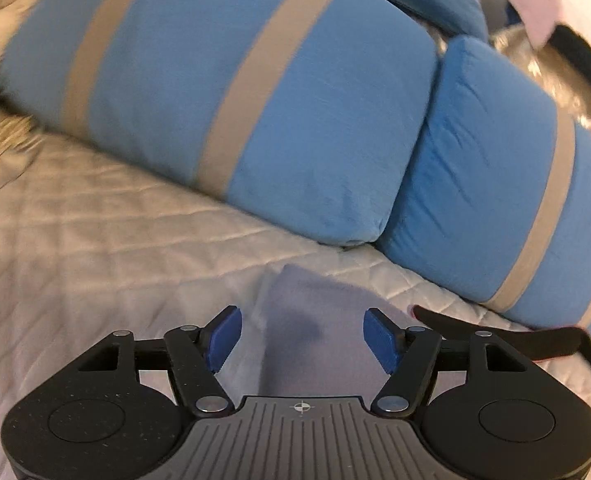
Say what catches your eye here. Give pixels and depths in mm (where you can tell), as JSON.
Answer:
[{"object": "quilted white bedspread", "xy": [77, 220], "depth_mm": 240}, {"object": "pale lavender garment", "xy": [304, 327]}]

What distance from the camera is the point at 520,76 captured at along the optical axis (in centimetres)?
28.1

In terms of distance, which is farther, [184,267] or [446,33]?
[446,33]

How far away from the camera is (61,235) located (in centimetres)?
21.8

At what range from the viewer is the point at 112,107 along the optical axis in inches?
10.88

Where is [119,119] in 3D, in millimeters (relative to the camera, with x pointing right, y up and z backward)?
(-198, 136, -284)

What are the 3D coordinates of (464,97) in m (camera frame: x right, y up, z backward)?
(0.196, 0.168, -0.289)

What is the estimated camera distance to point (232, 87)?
0.900 feet

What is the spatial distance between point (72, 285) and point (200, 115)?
0.662 feet

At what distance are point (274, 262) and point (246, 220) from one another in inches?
2.63

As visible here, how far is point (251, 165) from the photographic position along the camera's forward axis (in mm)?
305

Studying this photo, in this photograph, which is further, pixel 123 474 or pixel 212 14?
pixel 212 14

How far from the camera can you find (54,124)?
28.4 cm

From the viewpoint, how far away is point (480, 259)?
0.327 metres

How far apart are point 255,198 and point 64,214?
205mm

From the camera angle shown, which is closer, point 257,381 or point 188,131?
point 257,381

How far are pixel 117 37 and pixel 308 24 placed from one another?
21.4 cm

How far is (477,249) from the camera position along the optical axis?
1.063 feet
